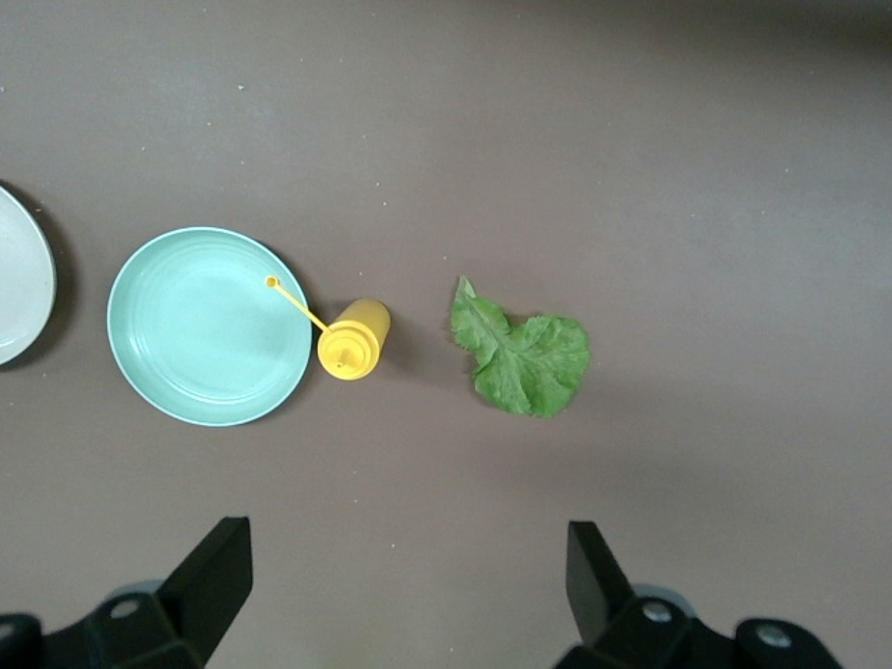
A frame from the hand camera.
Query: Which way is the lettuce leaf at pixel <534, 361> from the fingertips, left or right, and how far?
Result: Right by 10.2 centimetres.
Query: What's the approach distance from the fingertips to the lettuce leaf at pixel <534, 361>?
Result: 39.3 centimetres.
